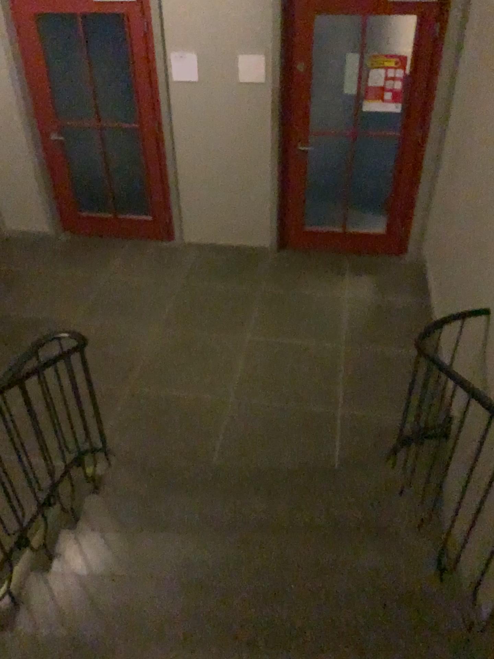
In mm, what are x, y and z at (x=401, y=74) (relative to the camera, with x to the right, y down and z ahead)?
(1196, -1905, 4254)

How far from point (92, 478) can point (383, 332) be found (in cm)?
245

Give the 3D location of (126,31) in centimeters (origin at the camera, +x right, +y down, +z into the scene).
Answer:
(-95, -231, 439)

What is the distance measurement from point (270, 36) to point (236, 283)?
77.1 inches

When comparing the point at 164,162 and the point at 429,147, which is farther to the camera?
the point at 164,162

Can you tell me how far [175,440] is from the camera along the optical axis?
133 inches

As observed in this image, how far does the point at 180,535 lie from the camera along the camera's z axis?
2447 millimetres

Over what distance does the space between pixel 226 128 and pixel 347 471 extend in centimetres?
302

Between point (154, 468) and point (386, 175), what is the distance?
313 centimetres

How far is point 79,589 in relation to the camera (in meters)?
2.06

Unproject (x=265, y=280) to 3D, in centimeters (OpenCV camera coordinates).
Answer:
(17, -37, 484)

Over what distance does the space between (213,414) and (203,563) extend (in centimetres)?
141

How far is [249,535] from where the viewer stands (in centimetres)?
245

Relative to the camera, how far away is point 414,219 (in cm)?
483

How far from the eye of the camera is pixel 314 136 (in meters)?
4.67

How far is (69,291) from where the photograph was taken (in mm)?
4762

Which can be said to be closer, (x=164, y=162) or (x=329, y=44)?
(x=329, y=44)

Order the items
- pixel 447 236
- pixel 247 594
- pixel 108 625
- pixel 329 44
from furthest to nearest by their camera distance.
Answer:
pixel 329 44 > pixel 447 236 > pixel 247 594 > pixel 108 625

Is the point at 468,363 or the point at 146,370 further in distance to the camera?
the point at 146,370

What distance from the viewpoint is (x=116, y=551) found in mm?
2316

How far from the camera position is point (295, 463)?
315 centimetres

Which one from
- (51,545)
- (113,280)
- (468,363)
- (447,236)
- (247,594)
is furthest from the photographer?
(113,280)

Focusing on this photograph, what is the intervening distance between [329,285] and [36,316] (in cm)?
244
